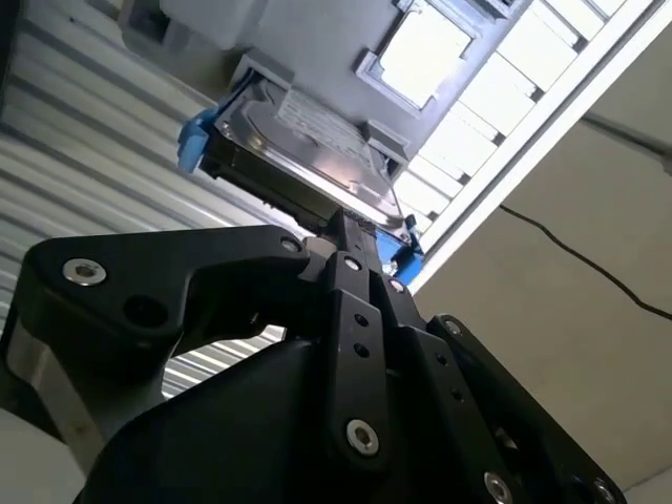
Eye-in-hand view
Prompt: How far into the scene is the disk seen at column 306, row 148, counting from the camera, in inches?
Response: 7.7 in.

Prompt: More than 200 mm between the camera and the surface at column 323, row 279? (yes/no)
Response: No.

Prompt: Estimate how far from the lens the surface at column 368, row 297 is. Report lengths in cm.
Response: 11.1 cm.

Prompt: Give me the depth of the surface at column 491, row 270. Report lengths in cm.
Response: 131.9 cm.

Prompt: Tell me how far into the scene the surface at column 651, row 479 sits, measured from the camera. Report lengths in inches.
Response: 82.3 in.

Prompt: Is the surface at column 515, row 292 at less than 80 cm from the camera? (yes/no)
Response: No.

